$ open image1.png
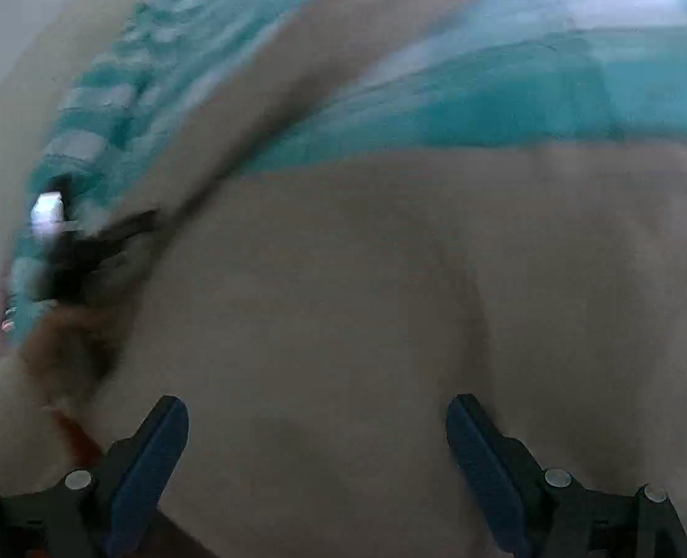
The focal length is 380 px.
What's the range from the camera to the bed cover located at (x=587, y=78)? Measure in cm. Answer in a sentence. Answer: The depth is 12.4 cm.
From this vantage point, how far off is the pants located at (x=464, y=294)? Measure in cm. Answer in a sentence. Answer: Its depth is about 12.9 cm.
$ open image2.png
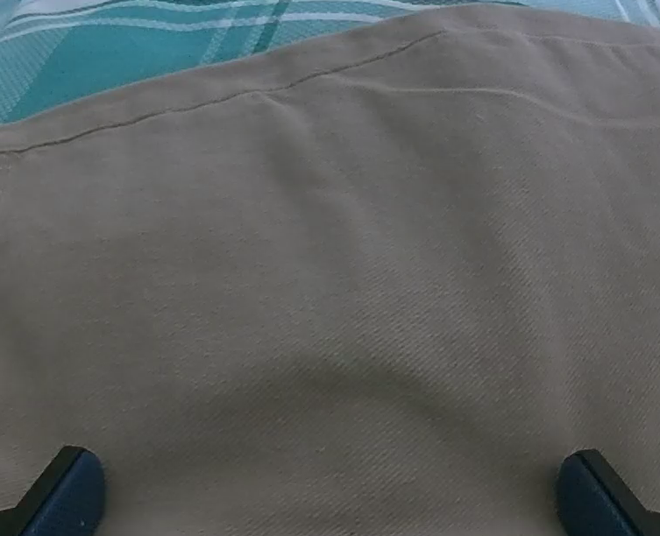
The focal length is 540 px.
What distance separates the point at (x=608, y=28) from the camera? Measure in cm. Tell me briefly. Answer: Maybe 18.8 cm.
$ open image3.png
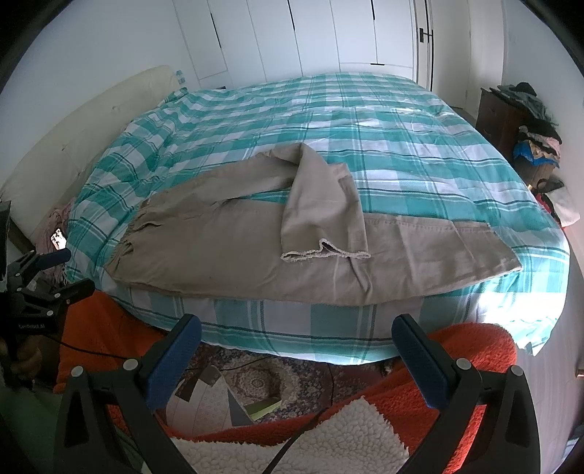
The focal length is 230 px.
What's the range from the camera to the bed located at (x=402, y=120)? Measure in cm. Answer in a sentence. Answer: It's about 66.9 cm away.
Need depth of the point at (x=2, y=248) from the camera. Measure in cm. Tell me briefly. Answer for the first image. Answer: Around 78.9 cm.
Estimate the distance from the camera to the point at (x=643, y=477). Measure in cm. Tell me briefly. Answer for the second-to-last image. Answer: 8.8 cm or so.
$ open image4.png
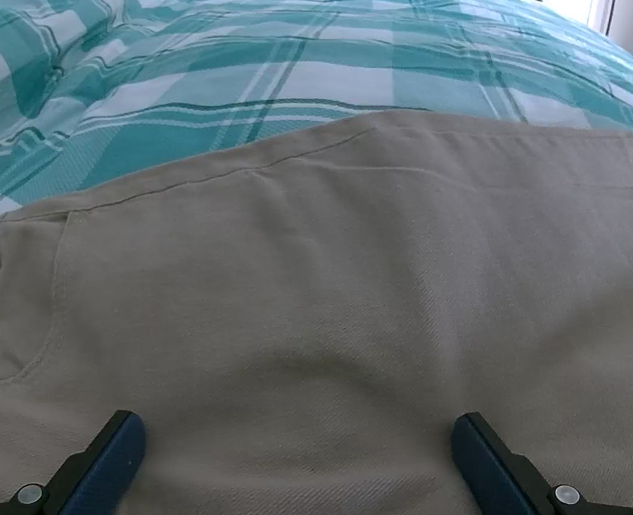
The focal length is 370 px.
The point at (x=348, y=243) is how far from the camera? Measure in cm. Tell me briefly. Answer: Somewhere near 13.5 cm.
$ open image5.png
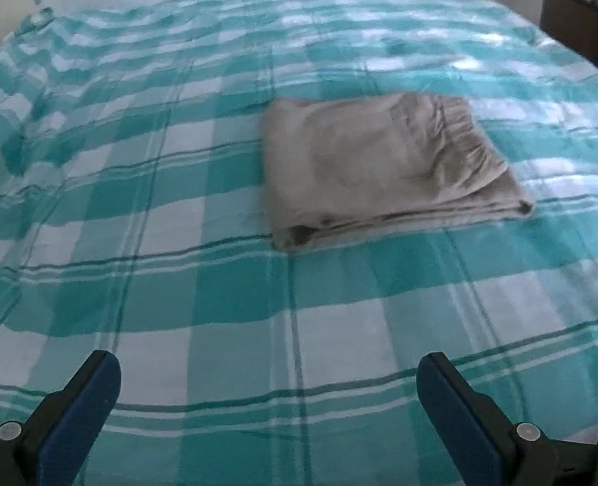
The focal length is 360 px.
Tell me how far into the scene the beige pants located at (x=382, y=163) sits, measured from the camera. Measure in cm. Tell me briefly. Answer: Roughly 41.6 cm from the viewpoint.
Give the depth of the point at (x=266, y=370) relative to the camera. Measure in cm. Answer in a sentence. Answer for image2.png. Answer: It's 10.7 cm away.
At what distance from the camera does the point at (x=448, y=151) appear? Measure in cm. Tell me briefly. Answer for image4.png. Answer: 17.6 cm, roughly.
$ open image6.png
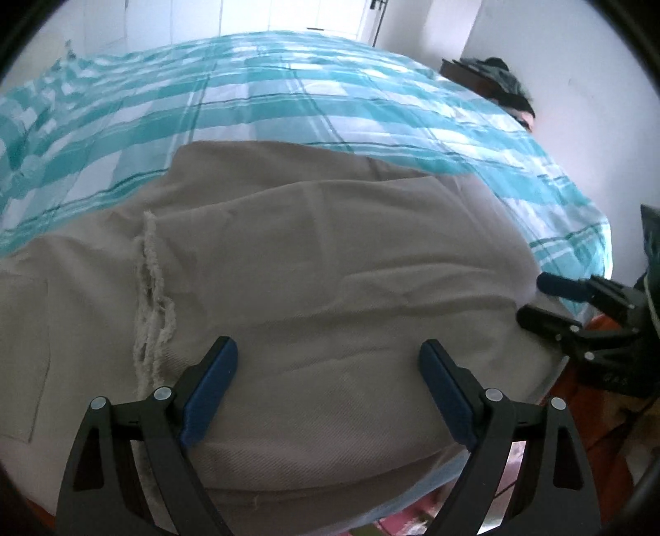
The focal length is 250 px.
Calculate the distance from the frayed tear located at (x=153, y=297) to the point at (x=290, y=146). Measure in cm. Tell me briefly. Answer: Just about 15.1 cm.
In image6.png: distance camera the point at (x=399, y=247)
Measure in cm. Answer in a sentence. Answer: It's about 14.4 cm away.
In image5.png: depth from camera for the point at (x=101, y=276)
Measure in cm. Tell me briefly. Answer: 36.1 cm.
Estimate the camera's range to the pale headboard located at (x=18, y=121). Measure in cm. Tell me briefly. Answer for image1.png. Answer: Depth: 82.6 cm.
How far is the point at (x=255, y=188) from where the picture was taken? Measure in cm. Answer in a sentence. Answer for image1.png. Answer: The depth is 25.2 cm.
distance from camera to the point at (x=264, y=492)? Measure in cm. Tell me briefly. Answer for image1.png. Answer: Estimated at 14.3 cm.
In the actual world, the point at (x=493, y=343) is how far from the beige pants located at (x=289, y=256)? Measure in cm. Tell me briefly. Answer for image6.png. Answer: Estimated: 12.8 cm.
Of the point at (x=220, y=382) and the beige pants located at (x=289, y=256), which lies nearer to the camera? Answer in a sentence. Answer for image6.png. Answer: The point at (x=220, y=382) is nearer.
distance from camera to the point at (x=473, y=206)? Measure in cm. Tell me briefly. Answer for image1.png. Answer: Around 14.0 cm.
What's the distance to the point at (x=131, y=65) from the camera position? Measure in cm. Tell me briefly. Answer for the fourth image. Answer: 33.7 cm.
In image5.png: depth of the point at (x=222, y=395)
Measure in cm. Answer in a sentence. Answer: That's 26.6 cm.
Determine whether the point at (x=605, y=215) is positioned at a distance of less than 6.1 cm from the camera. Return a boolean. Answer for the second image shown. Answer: False
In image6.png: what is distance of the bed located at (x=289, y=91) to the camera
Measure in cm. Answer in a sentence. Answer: It's about 33.3 cm away.
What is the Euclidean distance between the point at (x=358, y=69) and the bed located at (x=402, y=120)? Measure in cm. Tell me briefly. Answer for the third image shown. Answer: About 169.0 cm apart.
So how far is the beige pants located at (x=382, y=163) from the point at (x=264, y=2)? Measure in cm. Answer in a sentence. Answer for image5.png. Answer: My estimate is 91.3 cm.
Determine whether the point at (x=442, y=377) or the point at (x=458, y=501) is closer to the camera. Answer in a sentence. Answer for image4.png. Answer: That's the point at (x=458, y=501).
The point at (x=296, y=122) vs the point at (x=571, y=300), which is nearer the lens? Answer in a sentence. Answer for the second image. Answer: The point at (x=571, y=300) is closest.
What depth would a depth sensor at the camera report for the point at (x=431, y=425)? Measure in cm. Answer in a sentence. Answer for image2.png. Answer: It's about 9.8 cm away.
